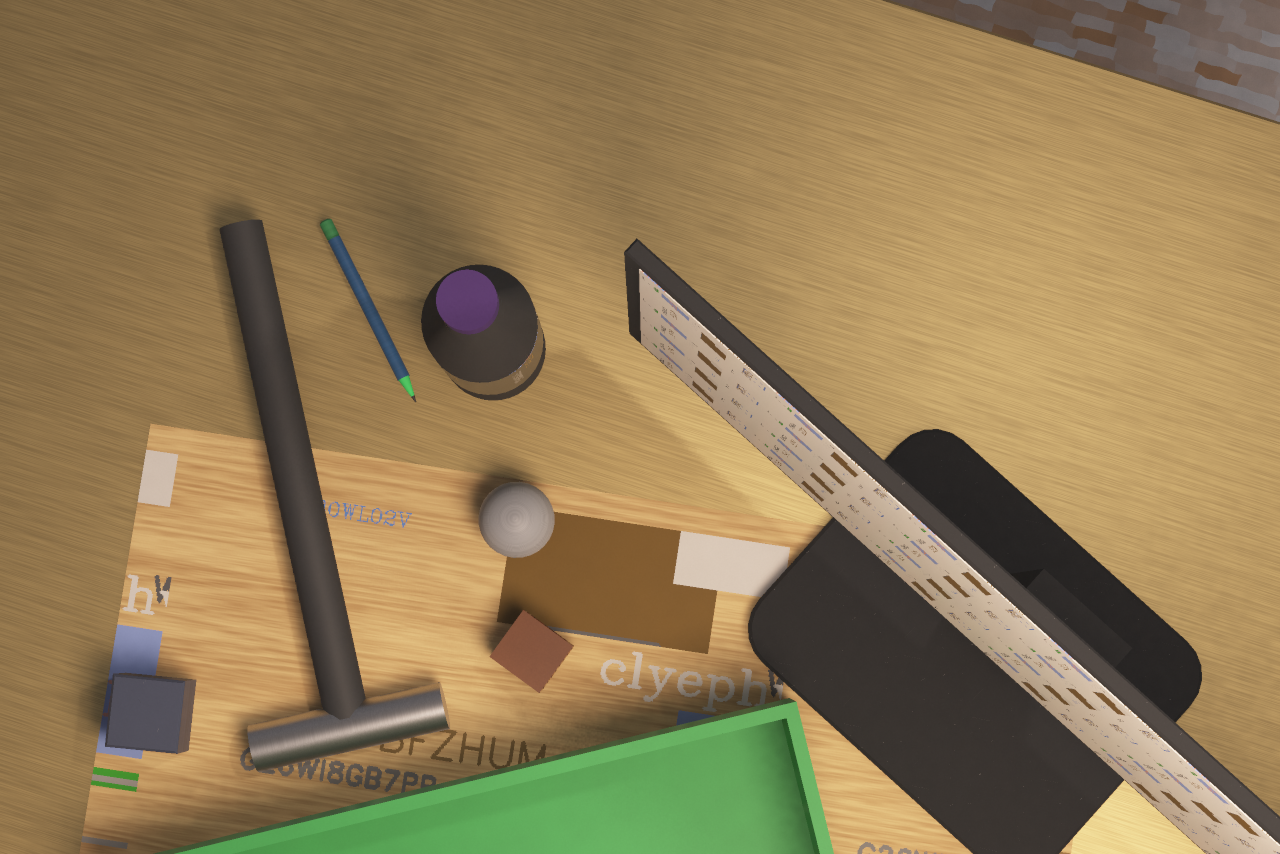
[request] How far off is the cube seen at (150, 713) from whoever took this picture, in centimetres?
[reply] That's 151 centimetres.
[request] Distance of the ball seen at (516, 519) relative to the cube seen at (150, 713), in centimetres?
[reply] Estimated: 23 centimetres.
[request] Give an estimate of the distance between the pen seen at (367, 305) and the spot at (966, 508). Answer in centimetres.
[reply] Somewhere around 36 centimetres.
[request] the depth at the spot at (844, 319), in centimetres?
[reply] Around 157 centimetres.
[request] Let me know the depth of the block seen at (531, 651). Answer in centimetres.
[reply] 152 centimetres.
